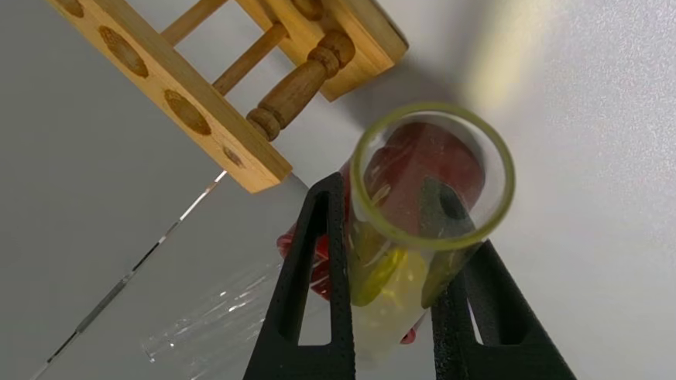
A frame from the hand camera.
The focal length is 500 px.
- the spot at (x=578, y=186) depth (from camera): 22.1 centimeters.
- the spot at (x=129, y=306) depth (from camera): 36.5 centimeters.
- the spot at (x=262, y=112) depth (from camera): 19.7 centimeters.
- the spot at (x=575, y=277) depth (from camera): 27.8 centimeters.
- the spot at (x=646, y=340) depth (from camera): 28.0 centimeters.
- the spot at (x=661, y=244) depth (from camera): 21.6 centimeters.
